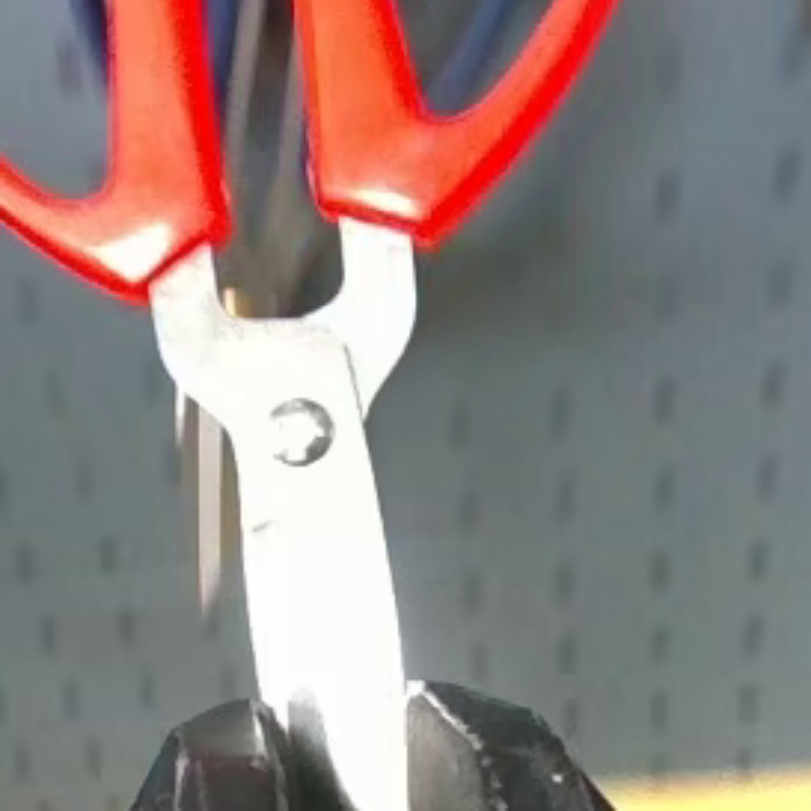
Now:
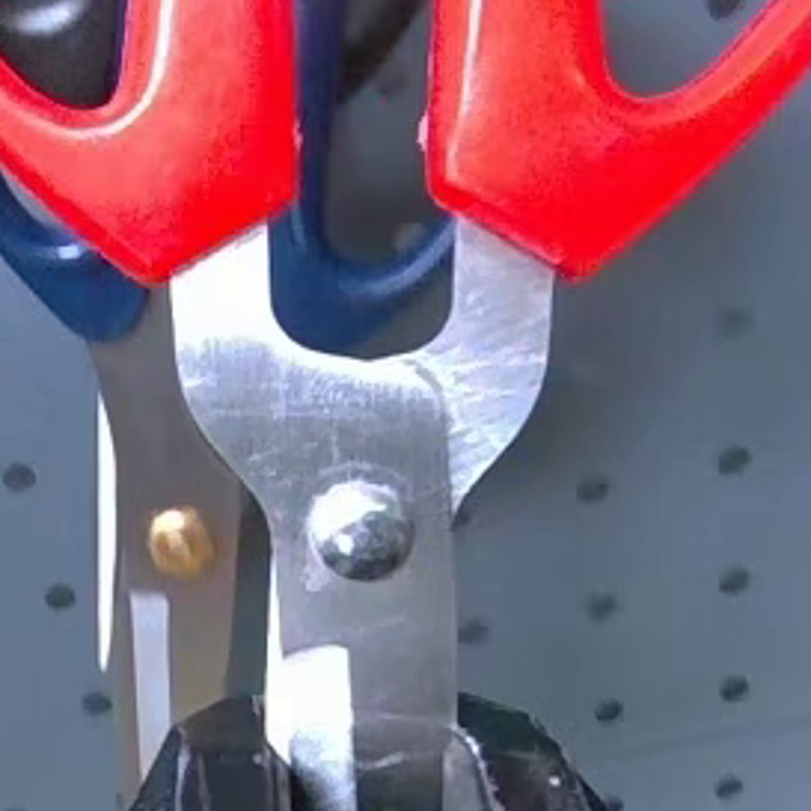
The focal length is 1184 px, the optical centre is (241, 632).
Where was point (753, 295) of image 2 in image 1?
[682, 174]
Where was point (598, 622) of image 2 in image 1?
[557, 426]
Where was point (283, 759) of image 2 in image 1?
on the gripper
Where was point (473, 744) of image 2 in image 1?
on the gripper
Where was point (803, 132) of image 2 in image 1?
[725, 47]
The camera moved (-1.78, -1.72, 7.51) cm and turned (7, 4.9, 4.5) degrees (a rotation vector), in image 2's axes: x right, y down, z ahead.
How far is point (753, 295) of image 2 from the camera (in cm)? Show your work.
Match in image 1: (682, 174)
Lens distortion: small
Without the rotation = (682, 174) rotated by (-7, -4.9, -4.5) degrees = (526, 316)
Parallax in x = 526 - 753 = -227 px
Pixels from centre = 526 - 241 = 285 px
Depth = (focal length * move right - pixels from centre * move ahead) / parallax = (1184 * (-1.78) - 285 * 7.51) / (-227) = (-2107.52 - 2140.35) / (-227) = -4247.87 / (-227) = 18.7 cm
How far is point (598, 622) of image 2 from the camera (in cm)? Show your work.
Match in image 1: (557, 426)
Lens distortion: small
Without the rotation = (557, 426) rotated by (-7, -4.9, -4.5) degrees = (436, 556)
Parallax in x = 436 - 598 = -162 px
Pixels from centre = 436 - 241 = 195 px
Depth = (focal length * move right - pixels from centre * move ahead) / parallax = (1184 * (-1.78) - 195 * 7.51) / (-162) = (-2107.52 - 1464.45) / (-162) = -3571.97 / (-162) = 22.0 cm
